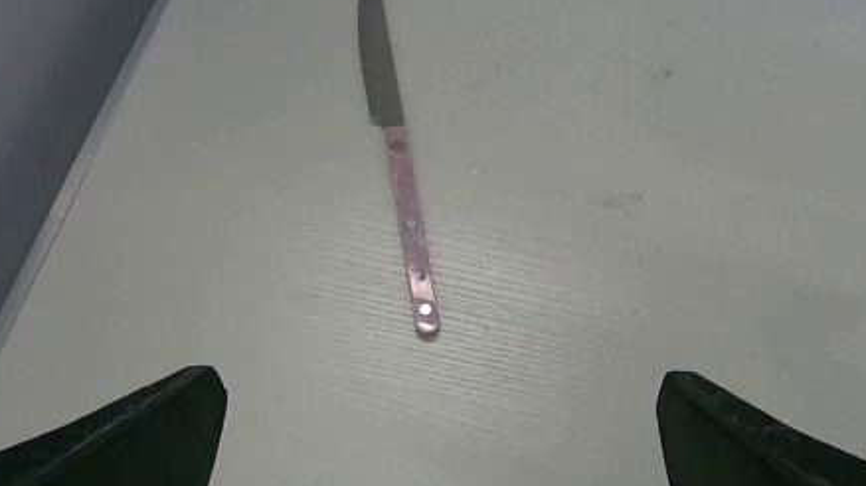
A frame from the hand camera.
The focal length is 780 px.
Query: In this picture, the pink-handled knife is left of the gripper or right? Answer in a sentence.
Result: It's left for the pink-handled knife.
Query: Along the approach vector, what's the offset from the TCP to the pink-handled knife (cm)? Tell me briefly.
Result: Estimated 21.5 cm.
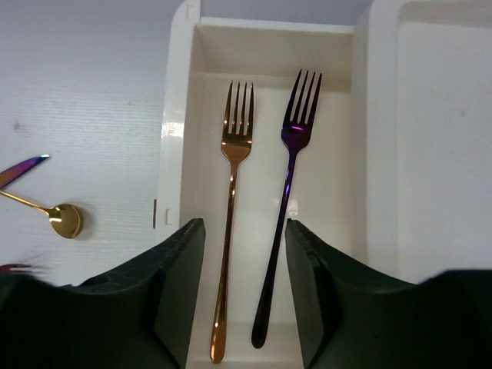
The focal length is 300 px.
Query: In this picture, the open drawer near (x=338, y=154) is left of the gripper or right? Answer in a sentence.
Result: It's right for the open drawer near (x=338, y=154).
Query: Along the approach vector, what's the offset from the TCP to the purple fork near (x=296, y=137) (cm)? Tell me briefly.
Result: Estimated 10.1 cm.
